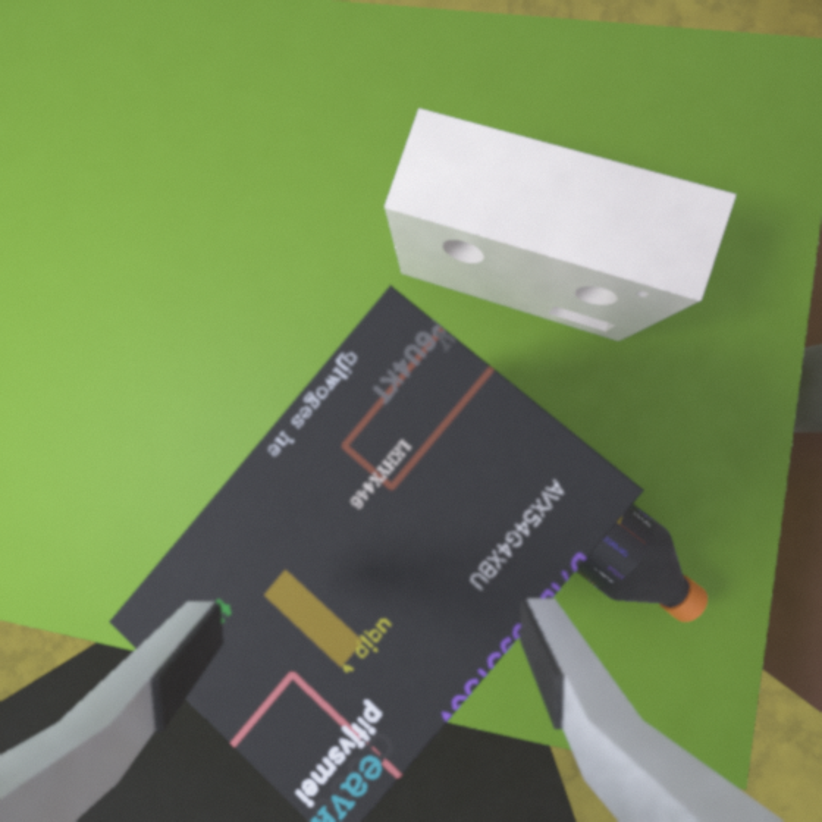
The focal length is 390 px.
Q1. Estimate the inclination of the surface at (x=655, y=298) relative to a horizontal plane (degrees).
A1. ~90 degrees.

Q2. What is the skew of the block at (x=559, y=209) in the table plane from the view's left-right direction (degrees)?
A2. ~19 degrees.

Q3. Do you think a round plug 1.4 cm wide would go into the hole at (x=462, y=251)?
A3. Yep.

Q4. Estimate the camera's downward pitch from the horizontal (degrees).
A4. ~85 degrees.

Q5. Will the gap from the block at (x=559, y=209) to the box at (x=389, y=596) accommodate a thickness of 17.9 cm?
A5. Nope.

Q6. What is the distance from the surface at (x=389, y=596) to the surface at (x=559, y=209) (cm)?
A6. ~23.9 cm.

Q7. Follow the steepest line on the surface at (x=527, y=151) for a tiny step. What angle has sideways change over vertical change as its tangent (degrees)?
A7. ~90 degrees.

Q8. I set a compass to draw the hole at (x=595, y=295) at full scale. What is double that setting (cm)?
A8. ~2.8 cm.

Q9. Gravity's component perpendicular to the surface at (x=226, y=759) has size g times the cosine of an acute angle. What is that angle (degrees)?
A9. ~90 degrees.

